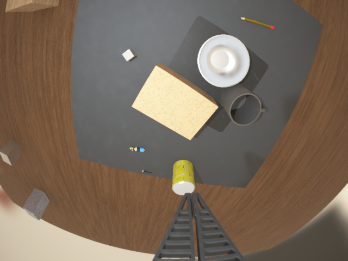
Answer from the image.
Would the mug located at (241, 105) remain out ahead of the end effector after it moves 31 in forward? no
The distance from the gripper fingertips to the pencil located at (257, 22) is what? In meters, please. The gap is 0.442 m.
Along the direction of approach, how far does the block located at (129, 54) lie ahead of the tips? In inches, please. 12.8 in more.
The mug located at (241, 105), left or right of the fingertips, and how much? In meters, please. I'd say 0.190 m to the right.
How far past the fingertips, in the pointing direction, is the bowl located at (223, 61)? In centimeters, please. 34.1 cm along the approach axis.
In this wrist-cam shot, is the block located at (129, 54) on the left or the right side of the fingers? I'm going with left.
